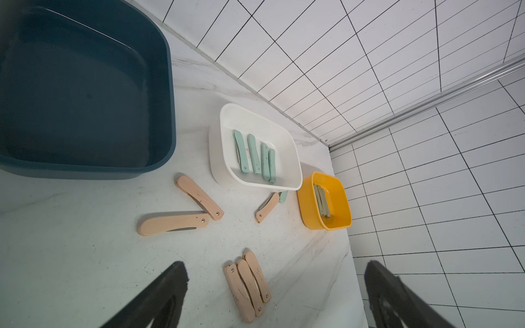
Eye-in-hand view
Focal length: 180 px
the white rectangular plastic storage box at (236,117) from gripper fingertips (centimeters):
36
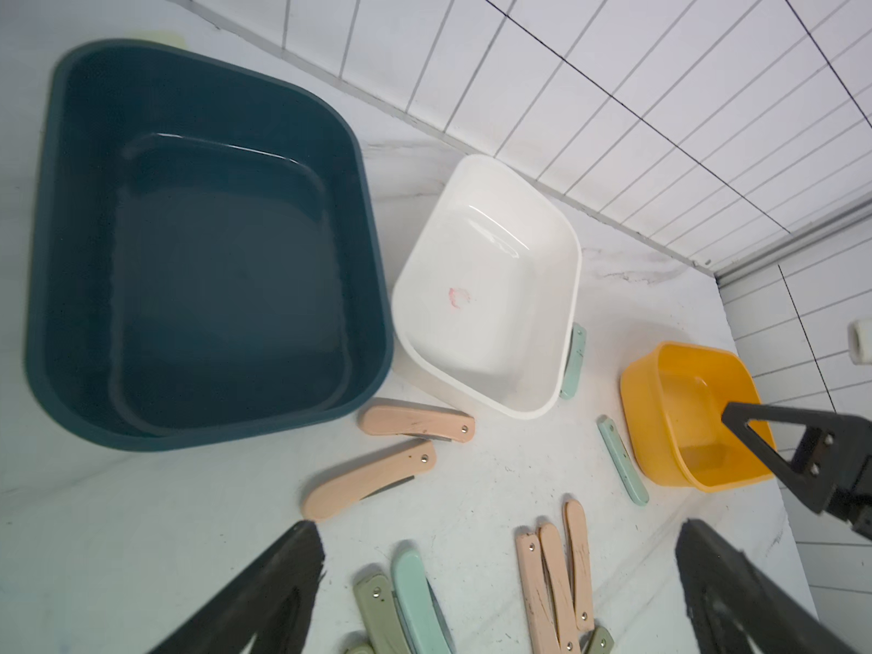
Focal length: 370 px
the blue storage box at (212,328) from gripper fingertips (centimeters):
25
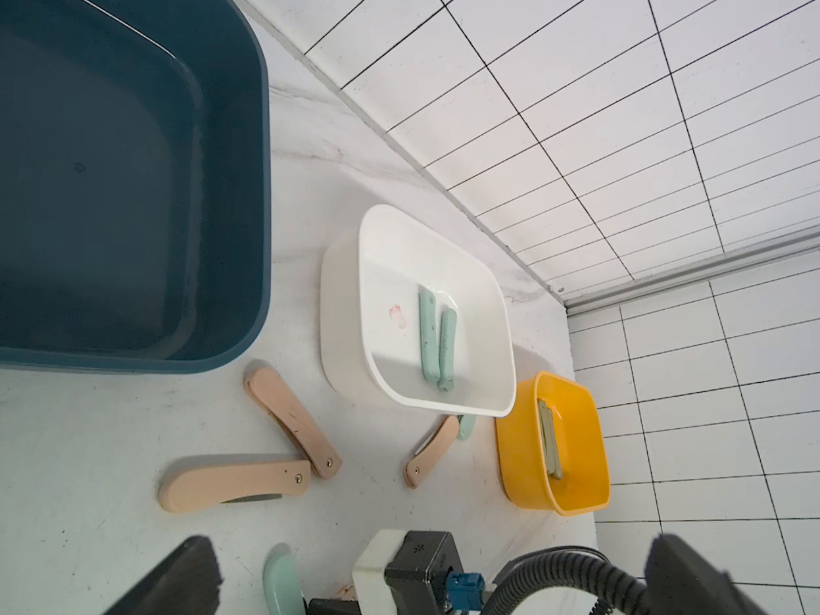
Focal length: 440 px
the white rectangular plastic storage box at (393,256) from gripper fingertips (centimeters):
38
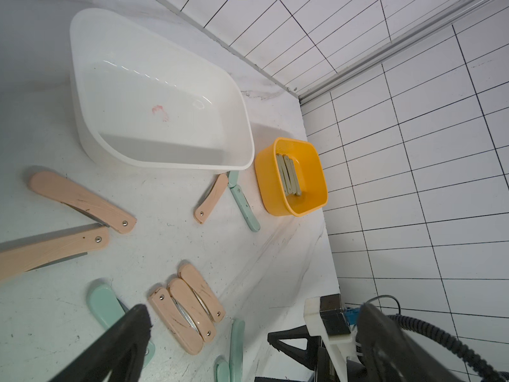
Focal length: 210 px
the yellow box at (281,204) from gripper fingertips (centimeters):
35
